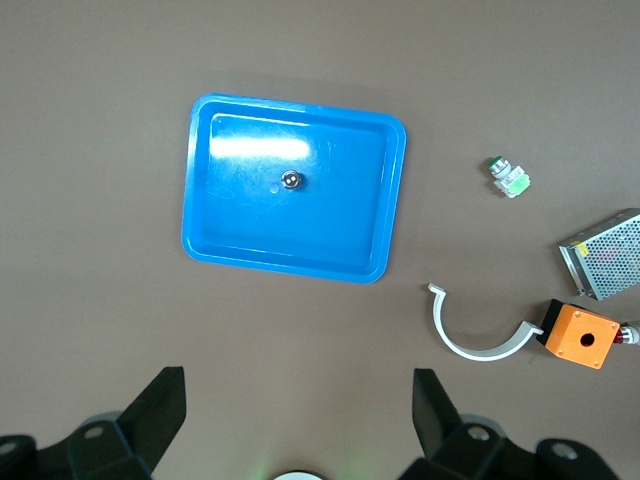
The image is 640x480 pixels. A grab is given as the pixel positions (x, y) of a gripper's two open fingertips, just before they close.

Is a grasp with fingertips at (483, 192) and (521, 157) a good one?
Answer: Yes

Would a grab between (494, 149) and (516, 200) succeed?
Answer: Yes

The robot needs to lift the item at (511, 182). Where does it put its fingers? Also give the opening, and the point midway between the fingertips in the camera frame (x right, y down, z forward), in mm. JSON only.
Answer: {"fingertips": [[488, 189], [517, 162]], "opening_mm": 60, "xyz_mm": [282, -108, 605]}

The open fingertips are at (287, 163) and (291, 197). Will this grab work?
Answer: Yes

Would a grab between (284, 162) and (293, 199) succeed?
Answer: Yes

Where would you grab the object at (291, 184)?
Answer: [[291, 194], [293, 165]]

